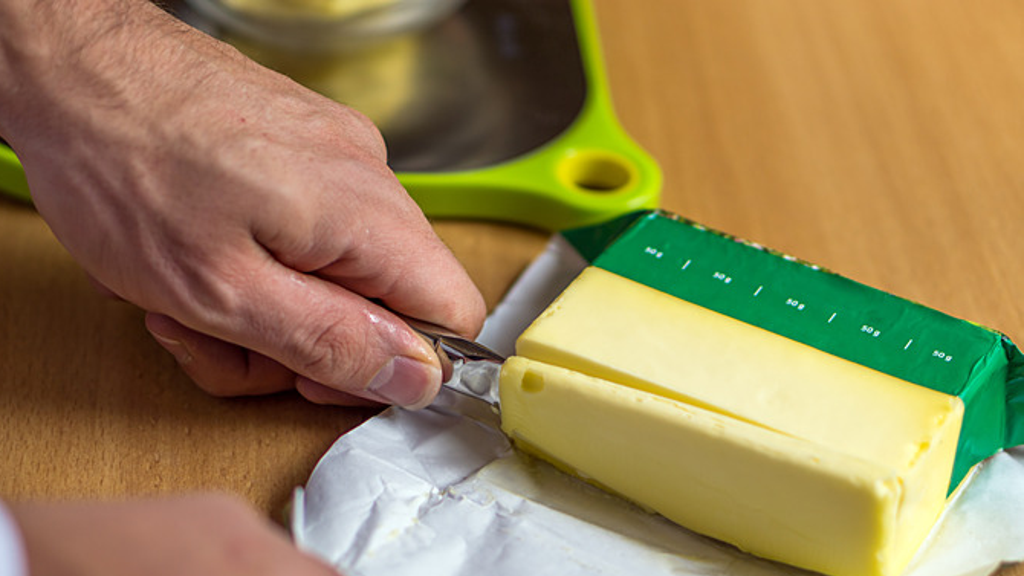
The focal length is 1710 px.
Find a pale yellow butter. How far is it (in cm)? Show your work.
Pixel: (734, 428)
Edges: (518, 350), (940, 506)
Apparent size = √((940 − 518)² + (506 − 350)²) = 450 px
Real size ≈ 9.3 cm
Depth = focal length × real size ÷ apparent size = 1710 × 9.3 ÷ 450 = 35.3 cm
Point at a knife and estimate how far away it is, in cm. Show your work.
Pixel: (463, 375)
Edges: (407, 317), (500, 430)
Apparent size = √((500 − 407)² + (430 − 317)²) = 146 px
Real size ≈ 3.3 cm
Depth = focal length × real size ÷ apparent size = 1710 × 3.3 ÷ 146 = 38.7 cm
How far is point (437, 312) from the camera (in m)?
0.383
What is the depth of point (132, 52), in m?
0.376
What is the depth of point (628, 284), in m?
0.383
